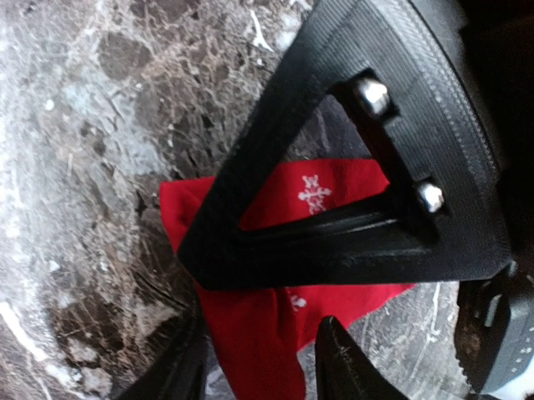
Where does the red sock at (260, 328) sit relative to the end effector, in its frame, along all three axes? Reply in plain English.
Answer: Roughly 0.0 cm to the right, 1.5 cm up and 0.5 cm back.
